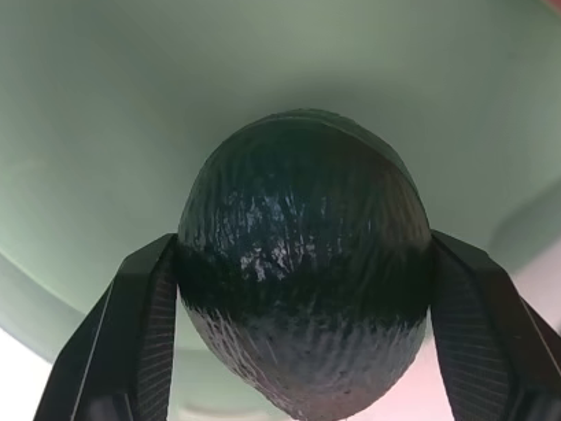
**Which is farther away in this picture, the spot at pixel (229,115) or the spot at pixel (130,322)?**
spot at pixel (229,115)

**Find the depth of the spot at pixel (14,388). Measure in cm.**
16.4

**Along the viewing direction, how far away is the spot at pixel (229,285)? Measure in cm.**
10.9

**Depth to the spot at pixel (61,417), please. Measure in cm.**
7.4

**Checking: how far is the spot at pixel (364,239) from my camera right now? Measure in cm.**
10.5

